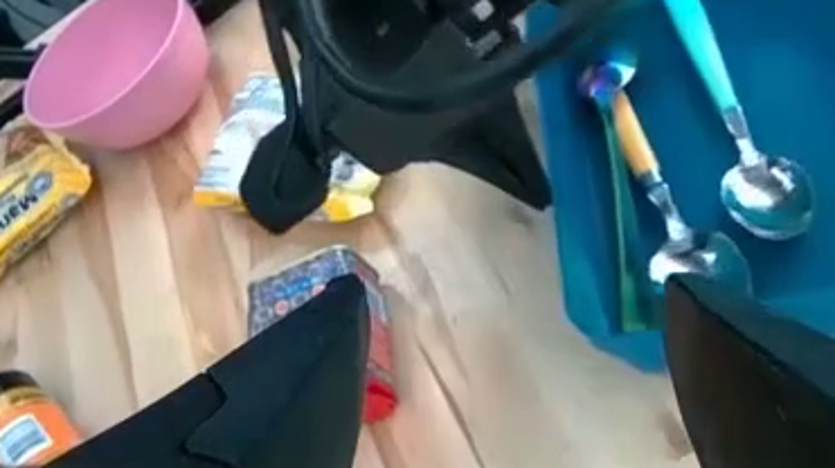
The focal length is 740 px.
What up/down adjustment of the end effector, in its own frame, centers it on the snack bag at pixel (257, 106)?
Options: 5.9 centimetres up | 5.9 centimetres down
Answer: 5.9 centimetres down
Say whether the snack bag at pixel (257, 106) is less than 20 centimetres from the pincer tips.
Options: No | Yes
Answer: No
